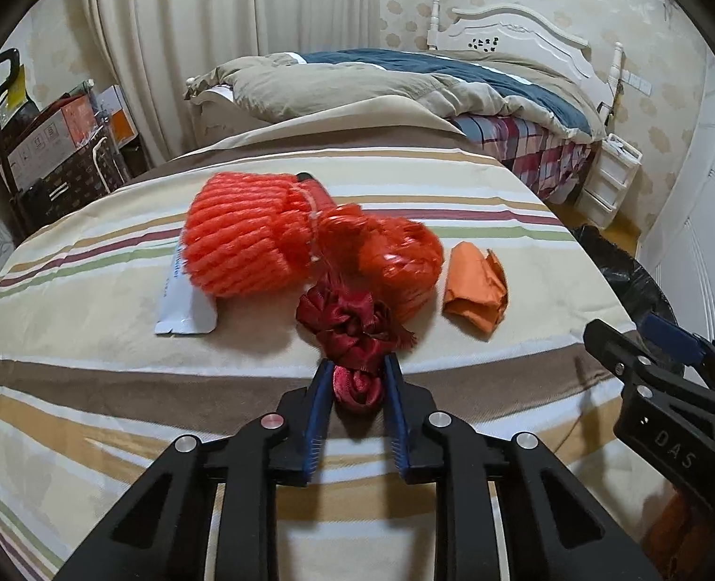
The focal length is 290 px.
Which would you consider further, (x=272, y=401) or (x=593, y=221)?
(x=593, y=221)

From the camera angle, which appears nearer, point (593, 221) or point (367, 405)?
point (367, 405)

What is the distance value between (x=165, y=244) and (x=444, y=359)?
0.210m

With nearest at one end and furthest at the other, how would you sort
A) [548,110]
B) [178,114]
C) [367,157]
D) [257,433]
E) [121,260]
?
[257,433] < [121,260] < [367,157] < [548,110] < [178,114]

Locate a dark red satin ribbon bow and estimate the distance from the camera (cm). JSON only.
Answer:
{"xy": [349, 325], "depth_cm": 12.1}

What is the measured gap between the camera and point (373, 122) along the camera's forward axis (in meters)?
0.283

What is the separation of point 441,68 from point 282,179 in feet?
2.103

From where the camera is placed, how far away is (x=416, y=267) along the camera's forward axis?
119 millimetres

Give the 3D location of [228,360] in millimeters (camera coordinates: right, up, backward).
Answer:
(-63, -34, -129)

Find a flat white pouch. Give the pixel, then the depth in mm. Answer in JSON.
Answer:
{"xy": [185, 315], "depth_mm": 140}

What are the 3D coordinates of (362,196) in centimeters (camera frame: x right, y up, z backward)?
(0.4, 7.3, -21.8)

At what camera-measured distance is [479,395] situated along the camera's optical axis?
0.118 metres

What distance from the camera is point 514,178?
25.9 cm

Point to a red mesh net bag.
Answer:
(387,257)

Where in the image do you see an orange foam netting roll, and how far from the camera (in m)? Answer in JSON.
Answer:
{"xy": [241, 235], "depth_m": 0.115}

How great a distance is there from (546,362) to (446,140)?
27.0 centimetres

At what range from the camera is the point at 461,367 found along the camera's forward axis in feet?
0.420

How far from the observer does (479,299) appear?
5.28 inches

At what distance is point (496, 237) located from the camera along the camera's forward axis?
0.190 m

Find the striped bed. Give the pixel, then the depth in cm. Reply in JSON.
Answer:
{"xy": [519, 205], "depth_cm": 22.2}

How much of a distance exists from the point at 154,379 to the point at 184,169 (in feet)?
0.837

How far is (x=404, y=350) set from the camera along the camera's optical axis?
0.134m
